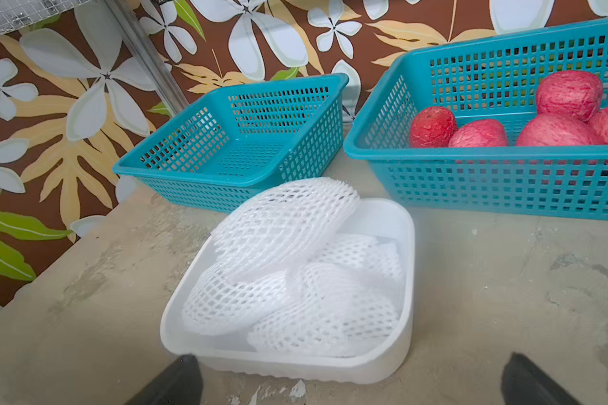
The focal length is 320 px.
Query: How far does the white tray at [381, 217] sit to either side of the jaws?
Result: 32 millimeters to the right to line up with the white tray at [381, 217].
Query: What forward advance puts the fingertips level with the white tray at [381, 217]?
Result: Approximately 232 millimeters.
